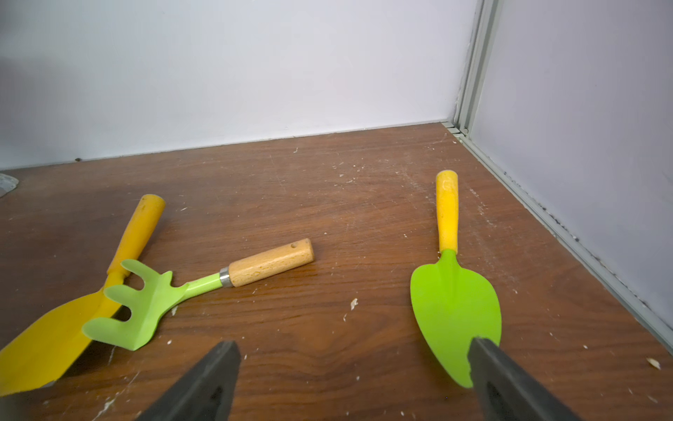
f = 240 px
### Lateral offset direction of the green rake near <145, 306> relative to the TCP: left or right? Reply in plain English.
I'd say left.

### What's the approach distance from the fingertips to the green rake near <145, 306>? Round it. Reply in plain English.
9 cm in the pointing direction.

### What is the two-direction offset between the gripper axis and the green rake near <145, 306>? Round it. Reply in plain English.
Move the gripper 18 cm left and 8 cm down.

